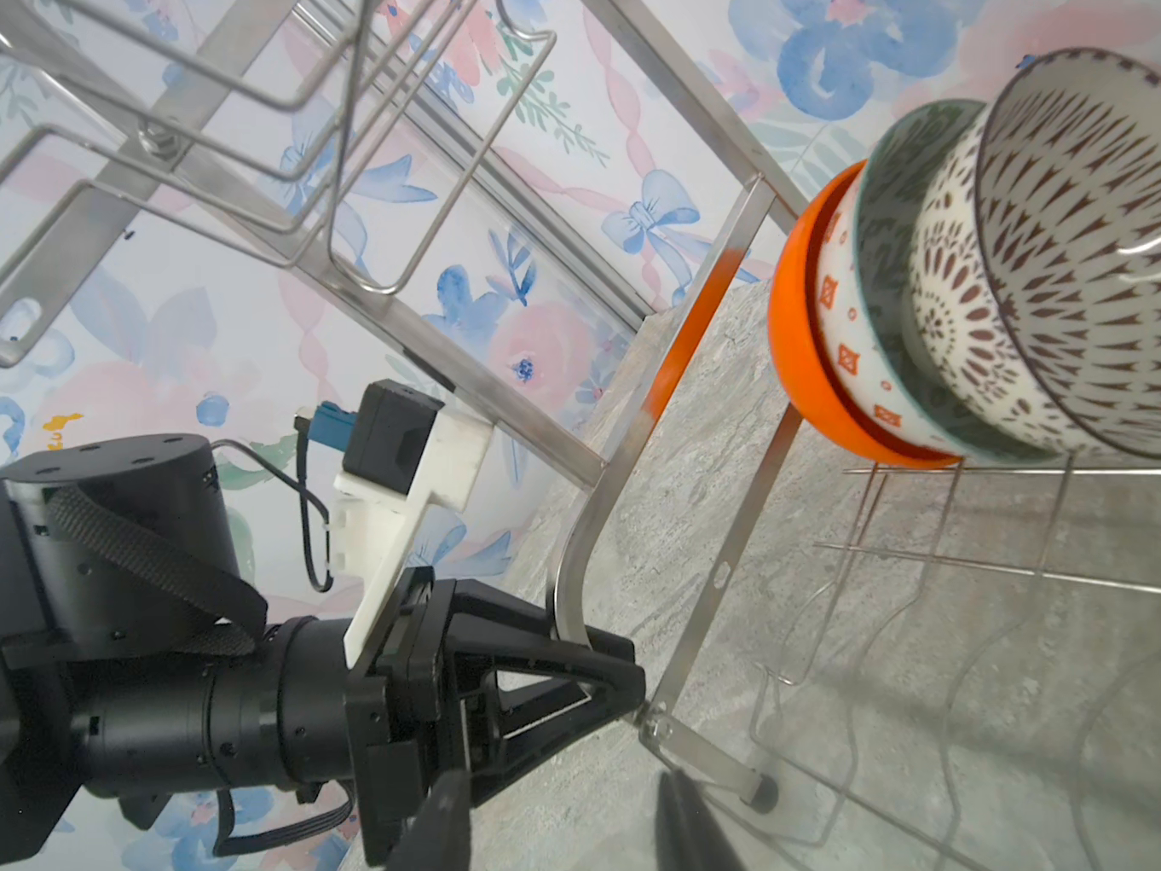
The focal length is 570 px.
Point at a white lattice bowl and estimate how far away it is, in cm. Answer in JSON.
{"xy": [1085, 240], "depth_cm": 20.0}
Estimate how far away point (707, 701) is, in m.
0.326
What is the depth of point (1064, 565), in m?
0.224
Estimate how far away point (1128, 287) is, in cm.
19.7
